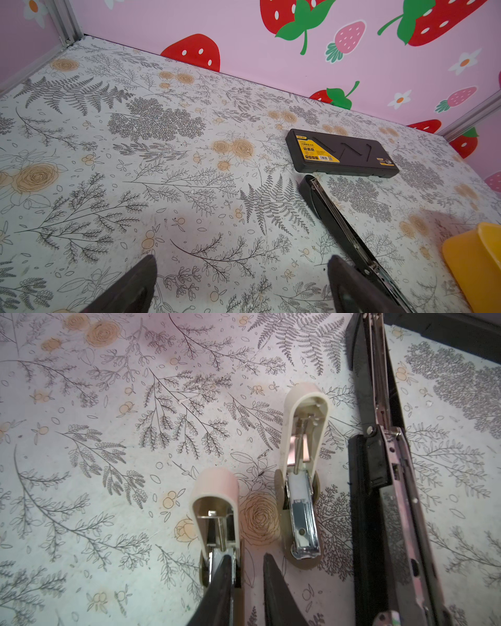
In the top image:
[request] How far is the black stapler at [341, 227] from me, looking through this camera?
A. 71.8 cm B. 50.9 cm C. 25.6 cm D. 36.1 cm
[reply] C
[request] How far is the surface at [90, 64] from where the picture was taken?
A. 35.2 cm B. 18.7 cm
[reply] A
[request] does the surface at [95, 114] sit closer to the lens than the surface at [337, 108] does
A. No B. Yes
[reply] B
[request] Work out whether the surface at [89, 148] or the surface at [213, 56] is the more distant one.
A. the surface at [89, 148] B. the surface at [213, 56]
[reply] B
[request] What distance separates the black stapler at [341, 227] from the surface at [90, 64]?
A. 53.6 cm B. 13.9 cm C. 34.2 cm D. 21.8 cm
[reply] A
[request] The surface at [259, 291] — depth?
A. 14.7 cm B. 10.4 cm C. 20.7 cm D. 29.3 cm
[reply] C
[request] What distance is the surface at [290, 255] from the camera at?
A. 15.6 cm B. 24.1 cm
[reply] B
